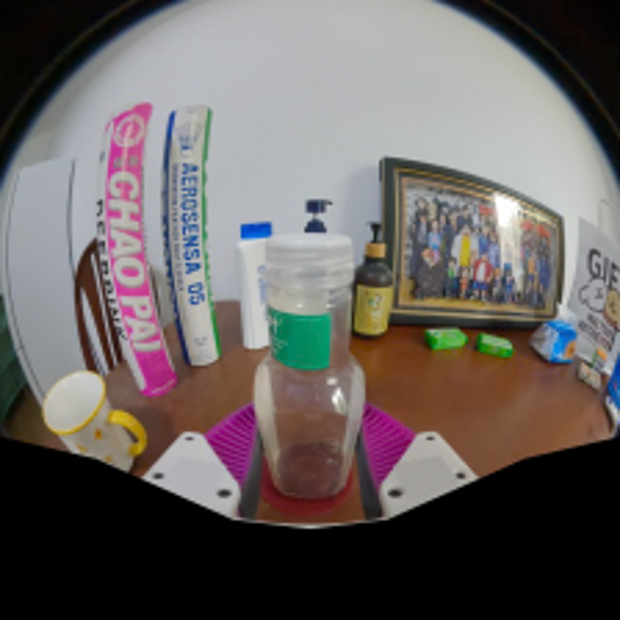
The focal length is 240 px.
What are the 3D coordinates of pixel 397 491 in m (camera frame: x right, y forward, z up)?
(0.029, 0.061, -0.063)

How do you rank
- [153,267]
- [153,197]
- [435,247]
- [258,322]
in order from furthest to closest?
[153,267] > [153,197] > [435,247] > [258,322]

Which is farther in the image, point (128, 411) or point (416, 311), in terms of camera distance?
point (416, 311)

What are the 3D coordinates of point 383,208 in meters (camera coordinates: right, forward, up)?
(0.138, 0.424, 0.192)

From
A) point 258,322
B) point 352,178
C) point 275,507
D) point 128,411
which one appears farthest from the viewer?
point 352,178

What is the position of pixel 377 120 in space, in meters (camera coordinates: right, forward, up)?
(0.152, 0.409, 0.431)

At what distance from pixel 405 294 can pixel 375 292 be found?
0.381 ft

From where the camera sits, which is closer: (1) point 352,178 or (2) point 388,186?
(2) point 388,186

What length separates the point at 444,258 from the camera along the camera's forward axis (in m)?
0.439

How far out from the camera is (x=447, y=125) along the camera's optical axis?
1.260ft

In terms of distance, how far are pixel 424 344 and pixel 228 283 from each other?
1.542 feet

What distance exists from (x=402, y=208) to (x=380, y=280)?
17.1cm

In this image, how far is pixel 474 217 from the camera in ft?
1.345

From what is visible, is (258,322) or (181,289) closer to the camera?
(181,289)

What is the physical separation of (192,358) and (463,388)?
41.1cm

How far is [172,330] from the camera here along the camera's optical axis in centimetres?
44.7

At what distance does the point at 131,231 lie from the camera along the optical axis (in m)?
0.195

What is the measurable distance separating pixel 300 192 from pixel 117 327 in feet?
1.449

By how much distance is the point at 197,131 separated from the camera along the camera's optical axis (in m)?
0.220

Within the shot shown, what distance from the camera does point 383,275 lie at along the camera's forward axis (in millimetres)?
385

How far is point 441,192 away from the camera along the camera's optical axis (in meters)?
0.411

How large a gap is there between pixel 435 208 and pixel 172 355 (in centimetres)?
57.6

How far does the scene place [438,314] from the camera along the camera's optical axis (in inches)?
17.94
